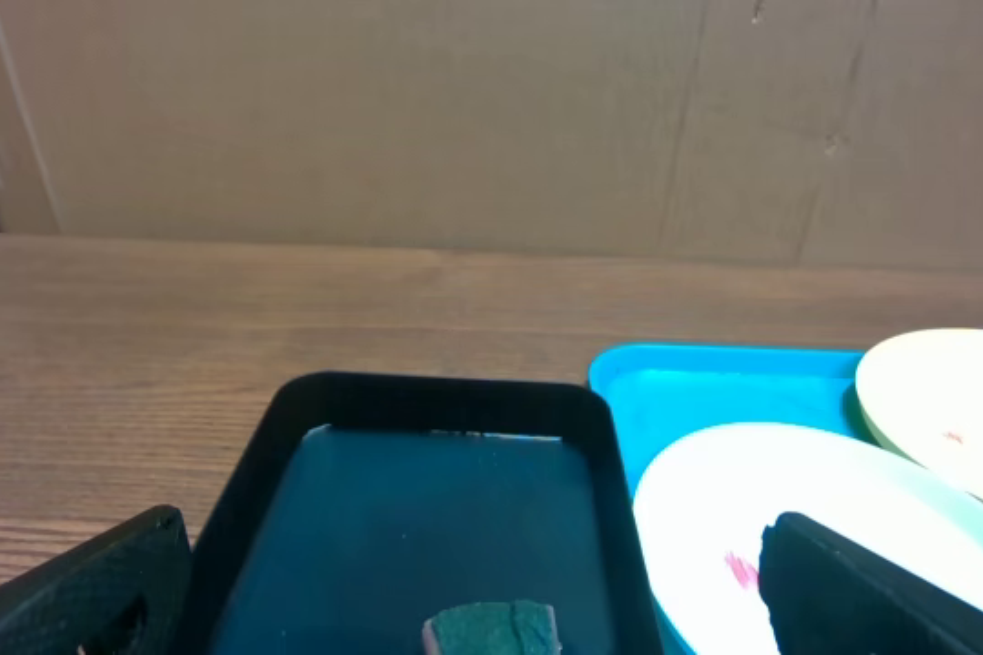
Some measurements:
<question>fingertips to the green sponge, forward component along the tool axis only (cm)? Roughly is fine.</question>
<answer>8 cm</answer>
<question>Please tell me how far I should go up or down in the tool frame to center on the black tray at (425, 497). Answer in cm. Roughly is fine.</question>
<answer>15 cm down</answer>
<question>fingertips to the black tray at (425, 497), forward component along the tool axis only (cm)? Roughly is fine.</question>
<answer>18 cm</answer>
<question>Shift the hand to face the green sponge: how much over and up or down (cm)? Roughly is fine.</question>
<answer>0 cm right, 13 cm down</answer>
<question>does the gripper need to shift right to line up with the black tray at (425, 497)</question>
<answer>no</answer>
